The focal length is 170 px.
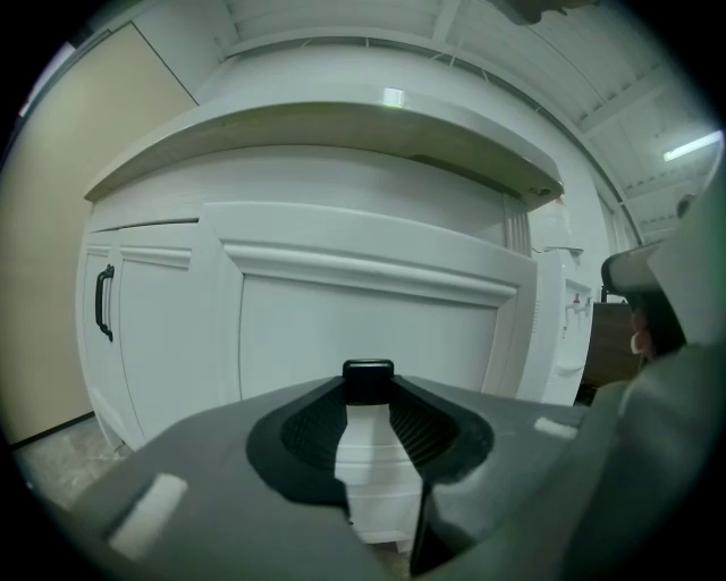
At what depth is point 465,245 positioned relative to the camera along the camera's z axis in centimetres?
12.1

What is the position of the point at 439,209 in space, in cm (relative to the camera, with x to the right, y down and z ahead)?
(7.5, -8.2, 15.5)

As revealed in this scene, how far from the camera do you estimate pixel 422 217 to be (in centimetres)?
15.4

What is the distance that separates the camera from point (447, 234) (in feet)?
0.39

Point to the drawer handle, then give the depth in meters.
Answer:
[369, 381], 0.102 meters

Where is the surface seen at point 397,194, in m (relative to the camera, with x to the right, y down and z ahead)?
(0.032, -0.093, 0.152)

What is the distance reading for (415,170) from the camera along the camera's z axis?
154 mm

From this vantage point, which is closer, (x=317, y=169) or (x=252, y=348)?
(x=252, y=348)

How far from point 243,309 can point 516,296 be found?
239 millimetres

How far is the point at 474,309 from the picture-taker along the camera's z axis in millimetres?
130

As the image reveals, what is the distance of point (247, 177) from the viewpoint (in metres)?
0.14

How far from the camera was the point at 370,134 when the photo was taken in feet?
0.43

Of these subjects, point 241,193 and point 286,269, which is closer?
point 286,269

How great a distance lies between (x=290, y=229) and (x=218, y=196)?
127 mm

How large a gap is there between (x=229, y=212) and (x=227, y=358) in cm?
12.0

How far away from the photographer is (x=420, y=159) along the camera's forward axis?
0.15 meters

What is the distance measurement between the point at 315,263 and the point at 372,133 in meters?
0.14
